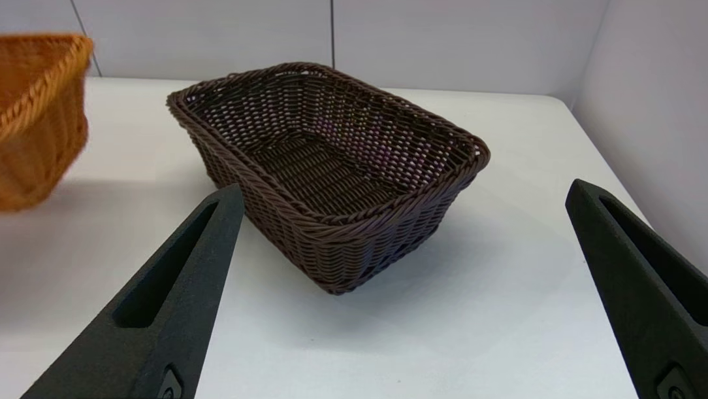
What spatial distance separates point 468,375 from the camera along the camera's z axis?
1.040 feet

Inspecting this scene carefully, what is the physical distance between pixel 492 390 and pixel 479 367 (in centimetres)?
2.0

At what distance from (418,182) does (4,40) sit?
1.452 ft

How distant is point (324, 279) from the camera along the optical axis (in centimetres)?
36.9

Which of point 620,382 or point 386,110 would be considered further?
point 386,110

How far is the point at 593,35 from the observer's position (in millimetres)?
666

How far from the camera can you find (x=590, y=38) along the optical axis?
669 mm

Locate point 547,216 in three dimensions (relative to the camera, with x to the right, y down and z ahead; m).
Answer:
(0.216, 0.019, 0.463)

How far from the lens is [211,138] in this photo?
400 millimetres

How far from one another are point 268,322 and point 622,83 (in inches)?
22.91

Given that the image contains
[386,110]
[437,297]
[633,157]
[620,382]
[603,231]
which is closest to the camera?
[603,231]

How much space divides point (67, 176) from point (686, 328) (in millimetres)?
642

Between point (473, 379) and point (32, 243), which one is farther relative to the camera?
point (32, 243)

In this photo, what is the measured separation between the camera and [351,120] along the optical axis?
0.520 m

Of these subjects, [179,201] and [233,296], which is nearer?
[233,296]

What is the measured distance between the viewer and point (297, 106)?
57.9 cm

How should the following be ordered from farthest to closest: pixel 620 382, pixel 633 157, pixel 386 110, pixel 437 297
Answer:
pixel 633 157
pixel 386 110
pixel 437 297
pixel 620 382

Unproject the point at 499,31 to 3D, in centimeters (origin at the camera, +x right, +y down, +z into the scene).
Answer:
(23.4, -26.9, 67.7)

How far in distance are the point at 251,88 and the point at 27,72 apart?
0.227 metres

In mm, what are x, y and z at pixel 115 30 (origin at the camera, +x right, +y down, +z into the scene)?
(-408, -289, 739)

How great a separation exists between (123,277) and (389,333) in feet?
0.852

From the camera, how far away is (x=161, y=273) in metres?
0.091

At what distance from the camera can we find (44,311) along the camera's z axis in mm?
377
